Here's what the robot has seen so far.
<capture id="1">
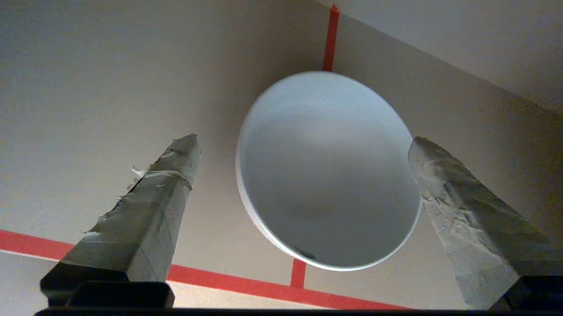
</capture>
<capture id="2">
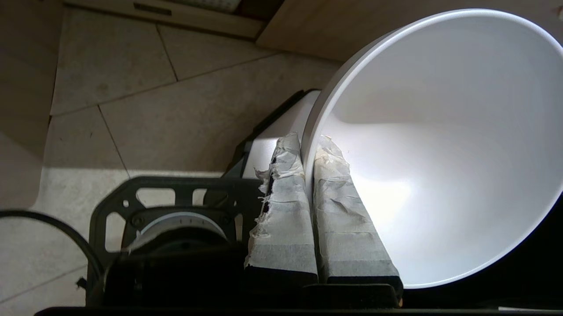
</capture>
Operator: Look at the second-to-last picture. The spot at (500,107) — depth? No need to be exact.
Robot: Depth: 32 centimetres.
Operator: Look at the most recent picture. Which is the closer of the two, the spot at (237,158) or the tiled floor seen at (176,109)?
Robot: Looks like the spot at (237,158).
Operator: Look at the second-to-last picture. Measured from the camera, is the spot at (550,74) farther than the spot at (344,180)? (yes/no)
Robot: Yes.
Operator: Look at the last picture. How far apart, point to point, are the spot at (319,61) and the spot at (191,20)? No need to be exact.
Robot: Looks like 36 centimetres.
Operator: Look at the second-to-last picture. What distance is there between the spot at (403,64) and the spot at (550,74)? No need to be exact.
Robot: Roughly 17 centimetres.
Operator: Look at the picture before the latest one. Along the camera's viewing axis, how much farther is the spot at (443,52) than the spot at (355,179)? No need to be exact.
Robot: by 10 centimetres
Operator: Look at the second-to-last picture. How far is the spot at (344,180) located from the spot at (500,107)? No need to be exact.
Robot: Looks like 25 centimetres.
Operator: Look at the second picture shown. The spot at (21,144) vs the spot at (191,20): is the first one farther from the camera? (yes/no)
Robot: No.
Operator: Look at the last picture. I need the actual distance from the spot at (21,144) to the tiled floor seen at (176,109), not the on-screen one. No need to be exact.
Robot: Looks like 30 centimetres.
